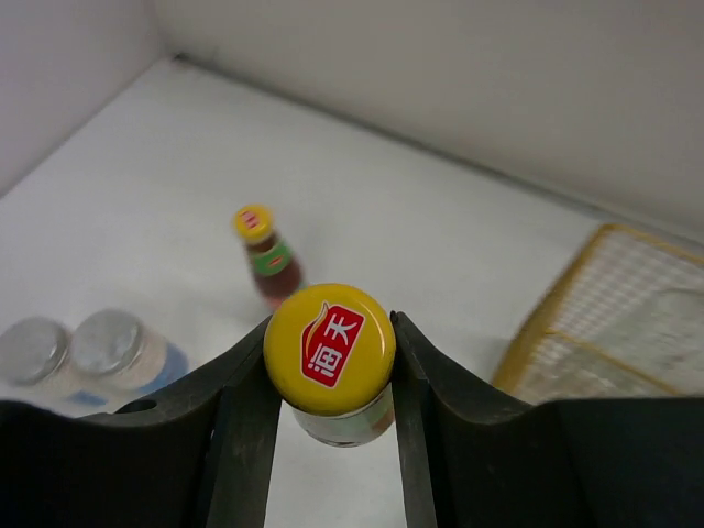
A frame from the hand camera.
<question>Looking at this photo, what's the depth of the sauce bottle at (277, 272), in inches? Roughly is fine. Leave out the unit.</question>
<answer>16</answer>
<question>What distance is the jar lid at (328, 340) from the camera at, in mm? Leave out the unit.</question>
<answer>108</answer>
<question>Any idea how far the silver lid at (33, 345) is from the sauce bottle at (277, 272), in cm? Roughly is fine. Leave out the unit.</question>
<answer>22</answer>
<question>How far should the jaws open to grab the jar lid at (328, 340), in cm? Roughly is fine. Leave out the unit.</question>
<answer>3</answer>
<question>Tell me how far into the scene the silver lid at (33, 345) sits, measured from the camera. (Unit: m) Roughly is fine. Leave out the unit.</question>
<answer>0.37</answer>
